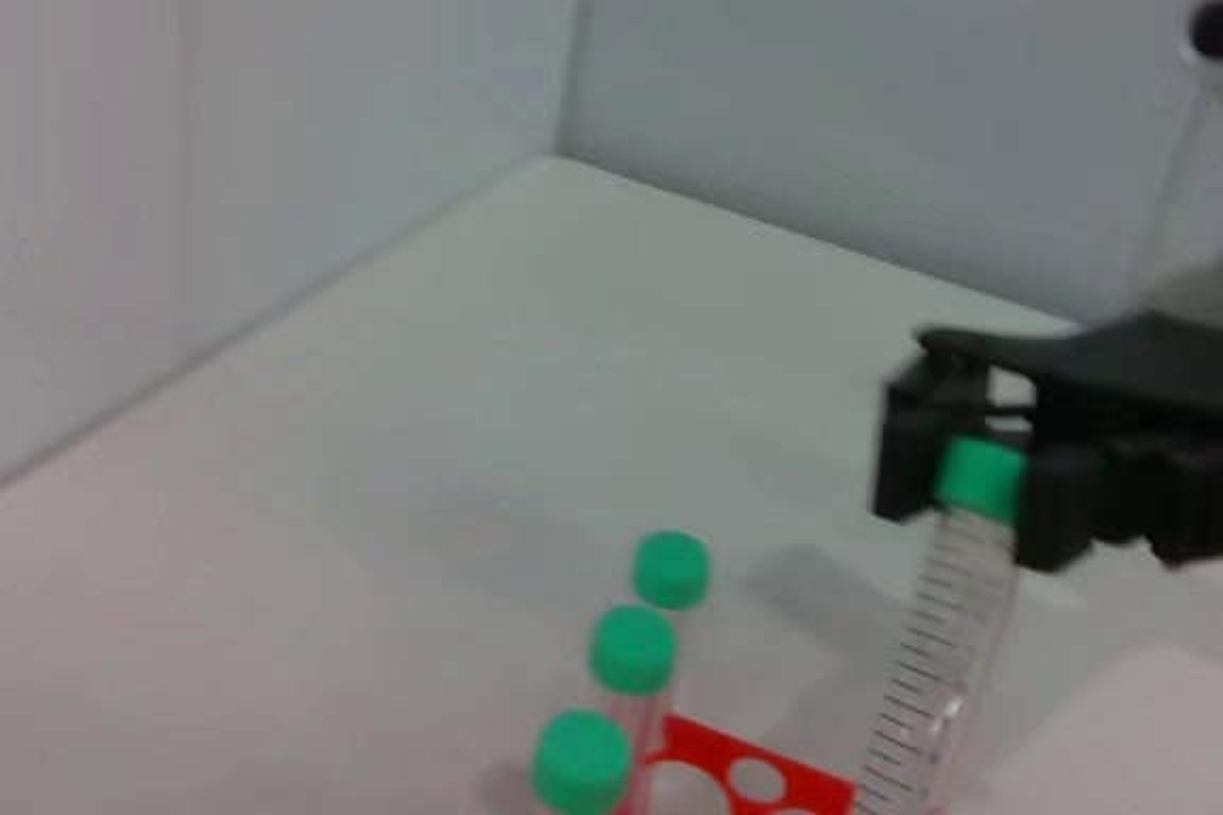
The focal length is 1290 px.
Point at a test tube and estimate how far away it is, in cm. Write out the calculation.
Location: (582, 760)
Edge pixels: (534, 763), (631, 763)
Span in pixels = 631 − 534 = 97 px
Physical span ≈ 2.1 cm
Depth = focal length × physical span ÷ span in pixels = 1290 × 2.1 ÷ 97 = 27.9 cm
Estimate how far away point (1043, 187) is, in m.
0.794
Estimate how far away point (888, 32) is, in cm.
78.6
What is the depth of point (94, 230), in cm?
47.5
